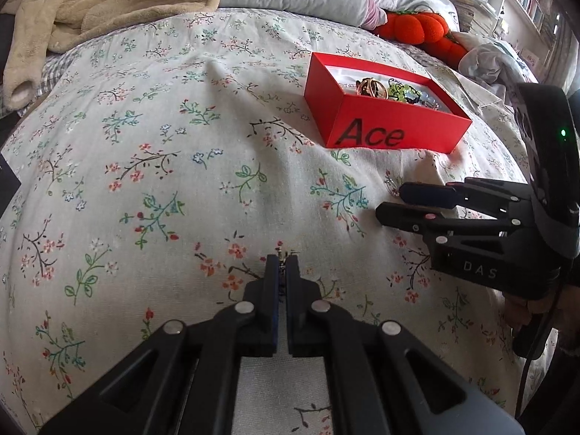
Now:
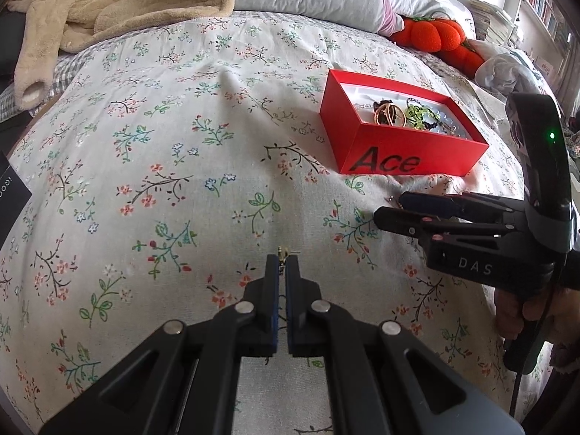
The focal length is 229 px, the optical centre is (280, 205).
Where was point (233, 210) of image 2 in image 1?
[220, 182]
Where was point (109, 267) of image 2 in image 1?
[95, 241]
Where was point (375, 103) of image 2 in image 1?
[357, 82]
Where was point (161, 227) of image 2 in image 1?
[149, 199]
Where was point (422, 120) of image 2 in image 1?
[404, 96]
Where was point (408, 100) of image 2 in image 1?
[390, 80]
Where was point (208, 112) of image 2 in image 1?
[195, 97]
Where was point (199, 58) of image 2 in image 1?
[185, 52]
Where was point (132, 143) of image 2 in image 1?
[121, 126]
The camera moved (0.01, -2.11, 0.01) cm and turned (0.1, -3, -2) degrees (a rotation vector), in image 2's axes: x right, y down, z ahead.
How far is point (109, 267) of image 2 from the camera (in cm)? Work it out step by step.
Match in image 1: (95, 241)
Lens distortion: too large to triangulate
Depth ≈ 11.2 cm
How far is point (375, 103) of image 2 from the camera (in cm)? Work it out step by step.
Match in image 1: (357, 82)
Lens distortion: too large to triangulate
Depth ≈ 18.8 cm
